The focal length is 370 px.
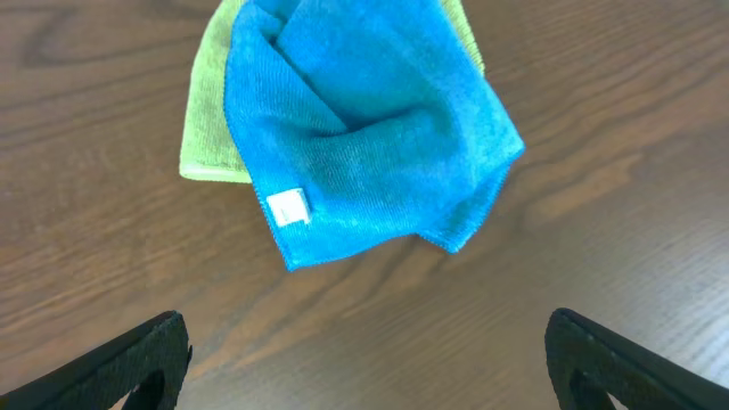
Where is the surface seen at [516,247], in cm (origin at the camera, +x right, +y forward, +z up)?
(11.0, 26.1, -3.1)

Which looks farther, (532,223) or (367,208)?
(532,223)

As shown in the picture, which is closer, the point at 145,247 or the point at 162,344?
the point at 162,344

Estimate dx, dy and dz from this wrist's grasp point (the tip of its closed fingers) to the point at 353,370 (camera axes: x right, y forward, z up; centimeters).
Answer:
(-0.4, 14.0, -7.2)

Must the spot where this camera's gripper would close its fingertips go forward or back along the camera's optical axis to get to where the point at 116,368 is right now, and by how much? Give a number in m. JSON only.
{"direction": "back", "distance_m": 0.022}

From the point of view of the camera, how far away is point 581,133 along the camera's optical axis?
284mm

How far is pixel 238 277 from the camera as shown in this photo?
0.785ft

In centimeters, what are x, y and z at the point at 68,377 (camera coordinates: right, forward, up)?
(-5.2, 6.5, -3.1)

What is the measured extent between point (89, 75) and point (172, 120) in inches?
2.67

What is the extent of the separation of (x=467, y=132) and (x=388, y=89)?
55mm

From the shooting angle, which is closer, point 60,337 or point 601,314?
point 60,337

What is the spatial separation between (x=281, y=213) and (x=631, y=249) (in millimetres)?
252

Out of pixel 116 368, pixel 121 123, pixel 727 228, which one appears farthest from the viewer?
pixel 727 228

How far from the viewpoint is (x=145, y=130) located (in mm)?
253

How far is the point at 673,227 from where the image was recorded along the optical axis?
0.904 feet

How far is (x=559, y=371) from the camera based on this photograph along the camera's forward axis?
86mm

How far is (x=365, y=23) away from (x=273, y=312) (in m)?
0.189

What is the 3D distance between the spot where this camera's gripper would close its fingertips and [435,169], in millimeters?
148

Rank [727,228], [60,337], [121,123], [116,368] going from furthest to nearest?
[727,228], [121,123], [60,337], [116,368]

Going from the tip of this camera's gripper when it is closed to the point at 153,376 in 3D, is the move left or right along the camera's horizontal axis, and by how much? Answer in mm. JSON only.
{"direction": "left", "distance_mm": 48}

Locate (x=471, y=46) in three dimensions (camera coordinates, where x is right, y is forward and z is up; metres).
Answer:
(0.082, 0.273, 0.117)

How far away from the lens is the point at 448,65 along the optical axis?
227mm

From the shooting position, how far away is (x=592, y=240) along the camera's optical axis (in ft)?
0.877

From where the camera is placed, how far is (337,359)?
0.235 meters

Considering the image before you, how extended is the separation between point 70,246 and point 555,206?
33.1 cm

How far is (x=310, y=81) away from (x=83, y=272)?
187mm

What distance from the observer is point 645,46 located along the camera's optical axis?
1.007 ft
